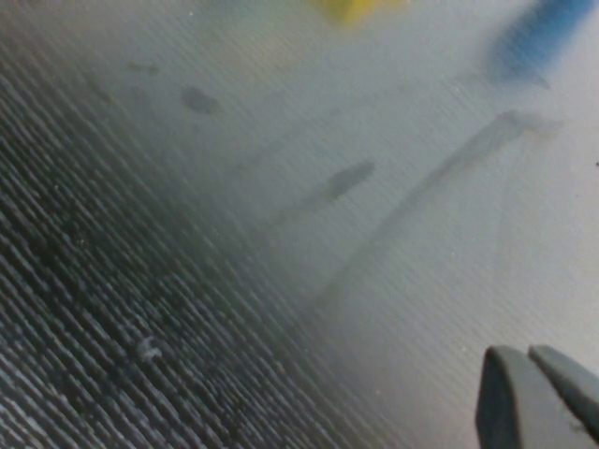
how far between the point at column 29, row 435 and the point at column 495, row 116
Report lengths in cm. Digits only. 26.1
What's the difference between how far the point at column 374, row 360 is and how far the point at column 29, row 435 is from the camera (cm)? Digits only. 4.8
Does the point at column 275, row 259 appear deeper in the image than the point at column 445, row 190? no
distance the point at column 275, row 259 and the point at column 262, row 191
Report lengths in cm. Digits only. 3.0
